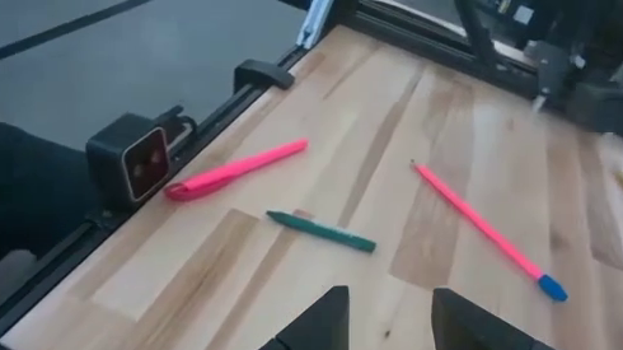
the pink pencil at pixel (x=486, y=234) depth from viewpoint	371 mm.
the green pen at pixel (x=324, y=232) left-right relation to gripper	Left.
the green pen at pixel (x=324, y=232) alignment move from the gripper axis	Left 32 mm, then down 58 mm.
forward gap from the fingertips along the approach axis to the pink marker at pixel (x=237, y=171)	240 mm.
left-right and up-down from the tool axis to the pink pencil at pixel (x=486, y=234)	Right 109 mm, then down 77 mm.
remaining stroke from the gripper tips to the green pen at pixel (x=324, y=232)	206 mm.
